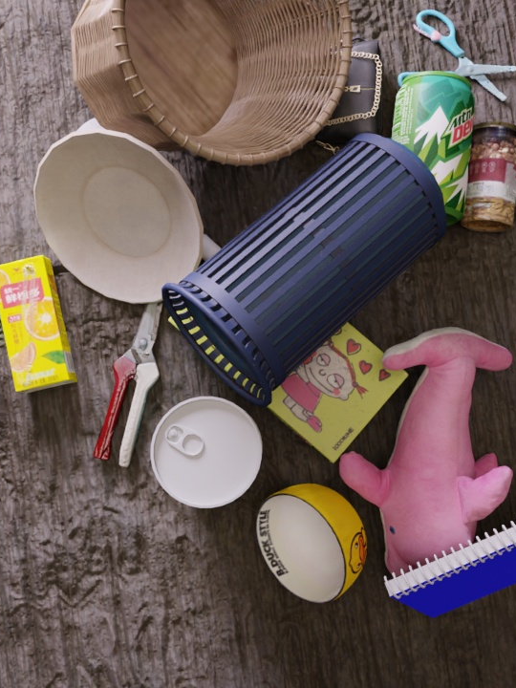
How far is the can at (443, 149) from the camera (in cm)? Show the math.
Edge pixels: (463, 76), (449, 223)
True size: about 15.5 cm
Size in pixels = sqrt((463 - 449)^2 + (223 - 76)^2) = 148 px
Focal length: about 880 px
Distance from the camera = focal length * true size / size in pixels = 880 * 15.5 / 148 = 92.2 cm
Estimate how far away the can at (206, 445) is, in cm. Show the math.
Edge pixels: (149, 452), (262, 452)
True size: about 11.0 cm
Size in pixels = 262 - 149 = 113 px
Distance from the camera = focal length * true size / size in pixels = 880 * 11.0 / 113 = 85.7 cm
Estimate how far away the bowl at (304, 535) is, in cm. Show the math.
Edge pixels: (311, 483), (311, 602)
True size: about 11.9 cm
Size in pixels = 602 - 483 = 119 px
Distance from the camera = focal length * true size / size in pixels = 880 * 11.9 / 119 = 88.0 cm
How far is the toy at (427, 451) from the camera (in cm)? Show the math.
Edge pixels: (422, 332), (421, 563)
True size: about 22.3 cm
Size in pixels = sqrt((422 - 421)^2 + (563 - 332)^2) = 231 px
Distance from the camera = focal length * true size / size in pixels = 880 * 22.3 / 231 = 85.0 cm
